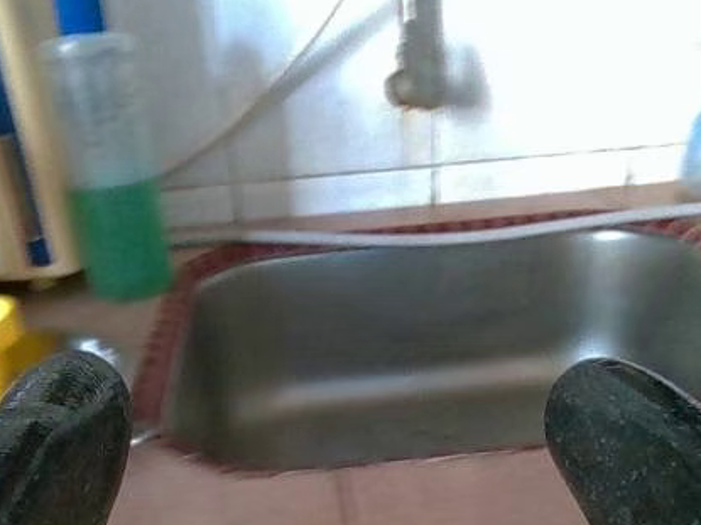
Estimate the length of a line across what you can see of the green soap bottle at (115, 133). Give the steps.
Real size ≈ 5.4 cm
Edge pixels: (60, 143), (145, 129)
Size in the image = √((145 - 60)² + (143 - 129)²) = 86 px
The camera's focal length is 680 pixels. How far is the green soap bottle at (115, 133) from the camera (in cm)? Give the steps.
Depth = focal length · real size / size in the image = 680 · 5.4 / 86 = 42.7 cm
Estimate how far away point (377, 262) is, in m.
0.58
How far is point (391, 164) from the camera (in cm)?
63.3
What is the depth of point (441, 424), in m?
0.59
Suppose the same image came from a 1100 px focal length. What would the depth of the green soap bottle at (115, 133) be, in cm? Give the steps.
Depth = focal length · real size / size in the image = 1100 · 5.4 / 86 = 69.1 cm
